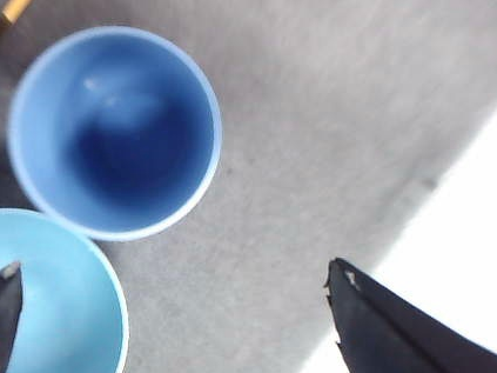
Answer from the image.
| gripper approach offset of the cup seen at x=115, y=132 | 19.7 cm. |
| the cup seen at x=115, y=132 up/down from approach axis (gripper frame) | 3.1 cm down. |
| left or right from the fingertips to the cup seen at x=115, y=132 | Left. |
